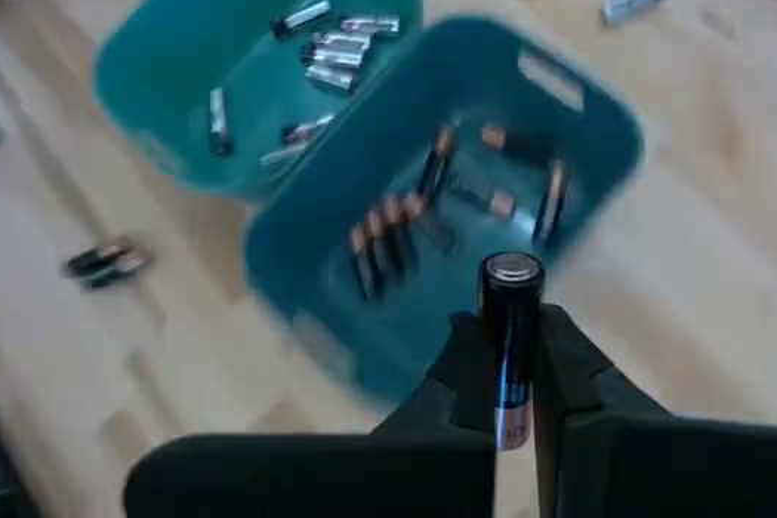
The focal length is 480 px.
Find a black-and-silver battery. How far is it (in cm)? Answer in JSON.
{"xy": [284, 27], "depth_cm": 37.0}
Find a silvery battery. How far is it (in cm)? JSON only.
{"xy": [620, 14], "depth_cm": 34.2}
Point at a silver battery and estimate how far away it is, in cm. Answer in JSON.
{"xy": [341, 42], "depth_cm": 35.6}
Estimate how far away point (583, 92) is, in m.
0.264
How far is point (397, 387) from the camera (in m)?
0.272
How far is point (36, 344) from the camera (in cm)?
35.7
